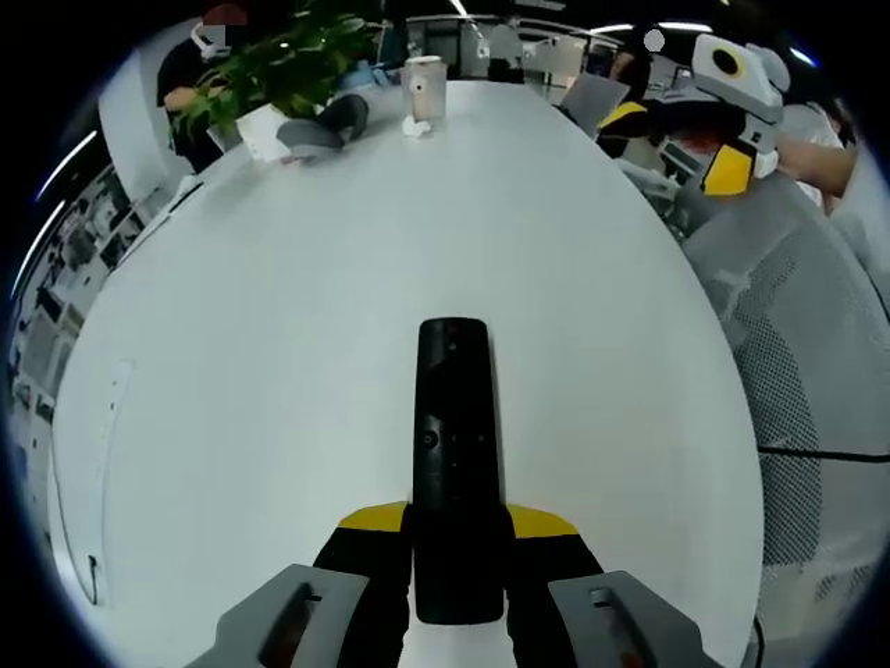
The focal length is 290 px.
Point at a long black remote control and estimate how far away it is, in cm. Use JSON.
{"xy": [459, 511], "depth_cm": 10.1}
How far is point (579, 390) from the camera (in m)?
0.152
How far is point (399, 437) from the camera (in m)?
0.141
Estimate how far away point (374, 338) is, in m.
0.169
